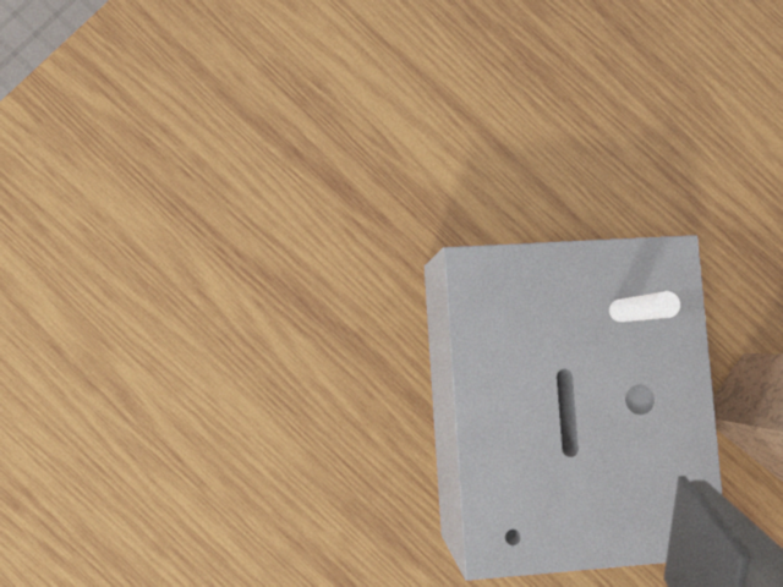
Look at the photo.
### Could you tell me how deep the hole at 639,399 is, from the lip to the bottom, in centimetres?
~0.4 centimetres

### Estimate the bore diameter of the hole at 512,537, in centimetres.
~0.6 centimetres

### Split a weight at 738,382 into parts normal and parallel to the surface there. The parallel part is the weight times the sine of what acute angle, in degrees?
~90 degrees

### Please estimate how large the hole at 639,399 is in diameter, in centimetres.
~1.2 centimetres

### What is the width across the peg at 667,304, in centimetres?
~0.9 centimetres

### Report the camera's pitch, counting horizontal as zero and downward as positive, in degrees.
~84 degrees

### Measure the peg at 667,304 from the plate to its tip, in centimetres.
~3.9 centimetres

